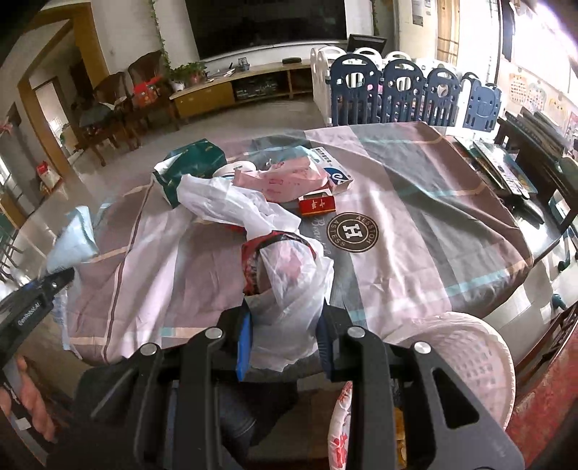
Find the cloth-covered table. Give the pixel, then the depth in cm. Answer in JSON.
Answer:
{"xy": [415, 202], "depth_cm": 36.1}

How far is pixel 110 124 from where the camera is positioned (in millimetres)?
1720

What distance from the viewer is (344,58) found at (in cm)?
106.0

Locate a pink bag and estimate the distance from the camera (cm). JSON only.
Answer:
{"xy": [285, 180], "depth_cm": 31.8}

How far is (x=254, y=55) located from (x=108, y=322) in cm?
271.3

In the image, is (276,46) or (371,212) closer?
(371,212)

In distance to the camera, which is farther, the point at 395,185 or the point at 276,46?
the point at 276,46

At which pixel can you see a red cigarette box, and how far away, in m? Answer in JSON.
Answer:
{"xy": [318, 206], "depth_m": 0.356}

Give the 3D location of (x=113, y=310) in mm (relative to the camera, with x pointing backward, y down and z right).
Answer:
(-293, 137, -310)

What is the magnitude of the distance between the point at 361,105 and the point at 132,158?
2273mm

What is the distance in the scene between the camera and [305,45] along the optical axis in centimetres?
184.0

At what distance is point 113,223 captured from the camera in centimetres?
44.0

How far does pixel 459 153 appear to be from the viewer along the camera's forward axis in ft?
1.368

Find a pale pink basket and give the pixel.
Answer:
(466, 354)

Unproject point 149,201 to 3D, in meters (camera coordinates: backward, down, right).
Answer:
(-0.467, -0.082, -0.335)

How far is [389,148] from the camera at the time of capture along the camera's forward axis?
482 millimetres

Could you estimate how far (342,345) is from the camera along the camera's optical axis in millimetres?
74

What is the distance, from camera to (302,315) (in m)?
0.098

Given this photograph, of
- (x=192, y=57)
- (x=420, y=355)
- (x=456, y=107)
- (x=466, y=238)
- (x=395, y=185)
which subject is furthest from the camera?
(x=192, y=57)

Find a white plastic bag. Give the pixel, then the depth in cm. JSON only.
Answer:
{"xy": [289, 282], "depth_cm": 10.1}

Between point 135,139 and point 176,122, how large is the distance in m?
0.576

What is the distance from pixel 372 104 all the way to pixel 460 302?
1552 millimetres
